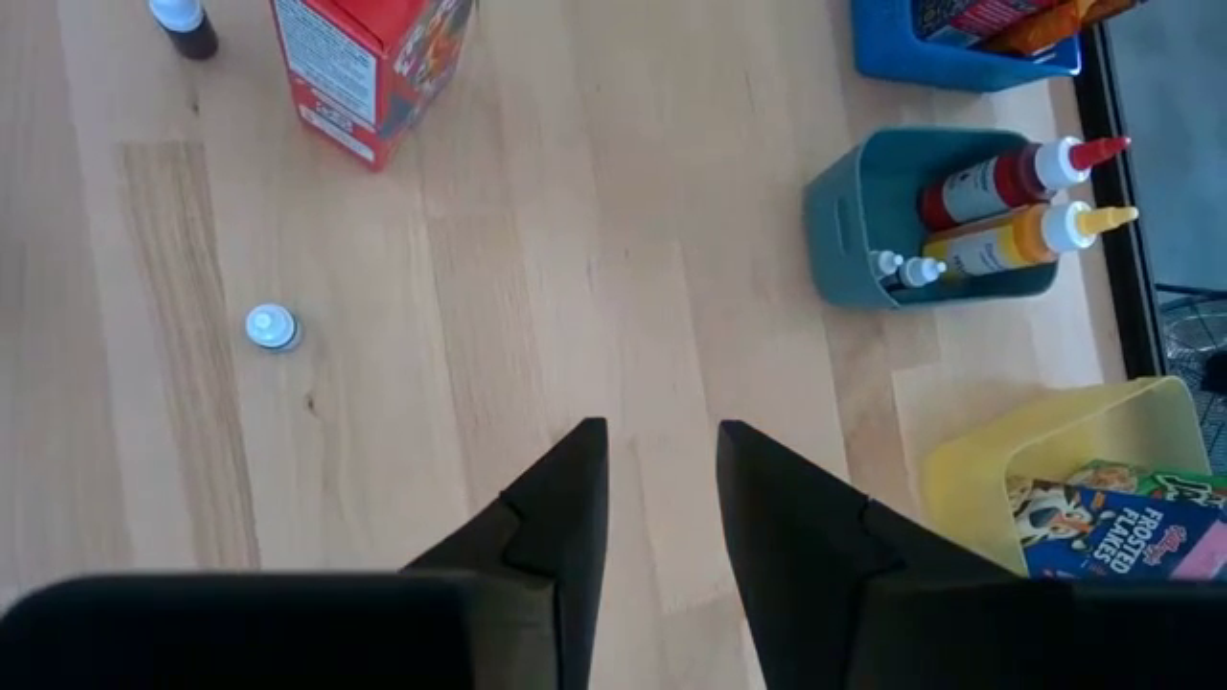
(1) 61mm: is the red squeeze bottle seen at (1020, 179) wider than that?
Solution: no
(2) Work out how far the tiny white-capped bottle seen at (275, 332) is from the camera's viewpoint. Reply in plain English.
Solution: 254mm or so.
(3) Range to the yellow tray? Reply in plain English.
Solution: About 443mm.
